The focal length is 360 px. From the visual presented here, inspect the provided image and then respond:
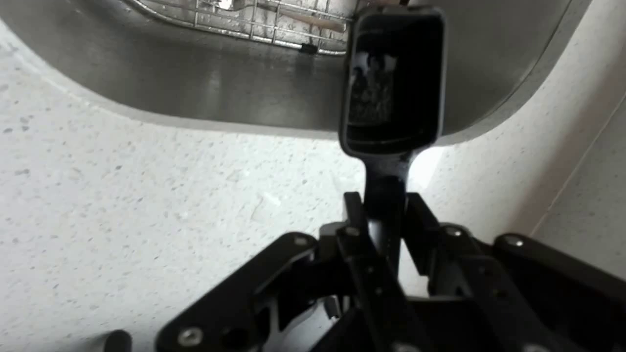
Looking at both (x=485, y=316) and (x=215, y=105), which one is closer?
(x=485, y=316)

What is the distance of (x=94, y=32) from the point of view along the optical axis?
286 millimetres

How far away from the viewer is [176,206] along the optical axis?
0.820 ft

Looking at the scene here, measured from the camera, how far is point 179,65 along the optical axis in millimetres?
321

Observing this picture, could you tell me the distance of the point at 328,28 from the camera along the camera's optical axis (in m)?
0.447

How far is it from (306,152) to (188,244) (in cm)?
11.4

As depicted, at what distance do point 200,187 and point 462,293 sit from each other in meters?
0.195

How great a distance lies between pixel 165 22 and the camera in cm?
37.9

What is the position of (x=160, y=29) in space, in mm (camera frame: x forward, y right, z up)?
(374, -162, 154)

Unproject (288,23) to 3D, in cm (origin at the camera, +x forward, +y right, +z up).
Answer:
(43.1, -3.2, 18.5)

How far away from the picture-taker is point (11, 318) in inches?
9.81

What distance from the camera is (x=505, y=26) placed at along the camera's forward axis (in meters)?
0.346

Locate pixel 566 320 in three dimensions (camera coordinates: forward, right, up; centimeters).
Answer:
(10.3, 7.2, -4.1)

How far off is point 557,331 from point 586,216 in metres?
0.379

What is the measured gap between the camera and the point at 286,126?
0.274 meters

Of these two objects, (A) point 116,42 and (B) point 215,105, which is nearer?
(B) point 215,105

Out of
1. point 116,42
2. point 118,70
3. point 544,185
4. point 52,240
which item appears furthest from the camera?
point 544,185

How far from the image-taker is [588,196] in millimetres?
402

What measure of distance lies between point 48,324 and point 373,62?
29.4 cm

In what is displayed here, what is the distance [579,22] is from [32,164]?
40.5 centimetres

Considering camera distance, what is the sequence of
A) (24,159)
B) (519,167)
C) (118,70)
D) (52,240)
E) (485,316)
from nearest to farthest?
(485,316), (24,159), (52,240), (118,70), (519,167)

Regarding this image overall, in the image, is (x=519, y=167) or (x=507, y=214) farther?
(x=507, y=214)

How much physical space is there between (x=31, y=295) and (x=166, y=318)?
0.319 ft
